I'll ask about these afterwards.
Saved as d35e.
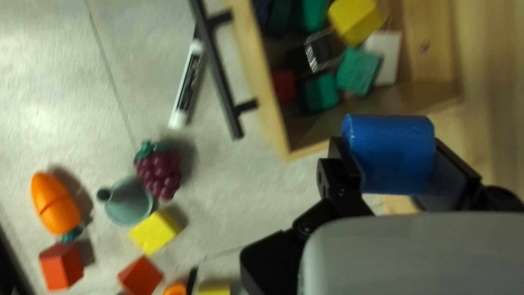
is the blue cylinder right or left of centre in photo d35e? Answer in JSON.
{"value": "right"}

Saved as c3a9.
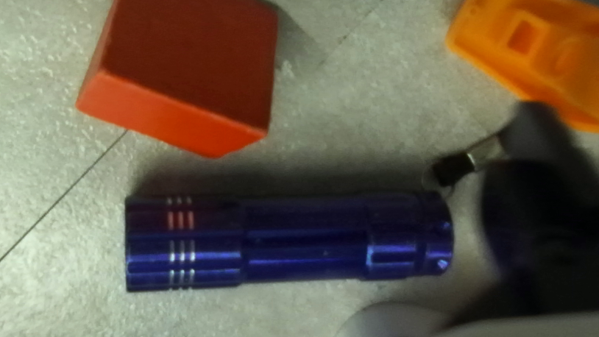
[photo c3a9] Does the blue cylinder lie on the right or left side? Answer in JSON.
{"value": "left"}

